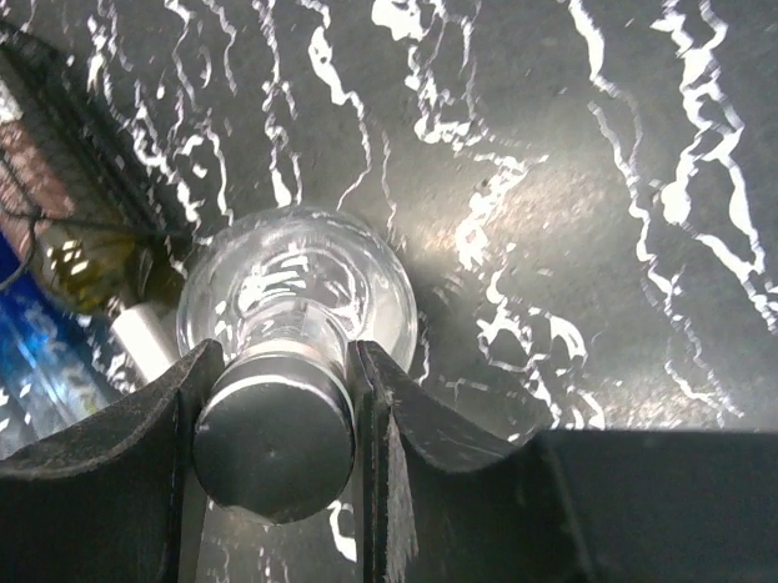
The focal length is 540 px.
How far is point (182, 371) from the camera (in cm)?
11.5
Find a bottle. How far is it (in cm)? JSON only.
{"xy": [59, 215], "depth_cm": 32.1}
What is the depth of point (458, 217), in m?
0.32
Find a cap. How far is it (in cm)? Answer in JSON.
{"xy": [276, 432], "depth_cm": 10.8}
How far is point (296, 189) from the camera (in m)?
0.35
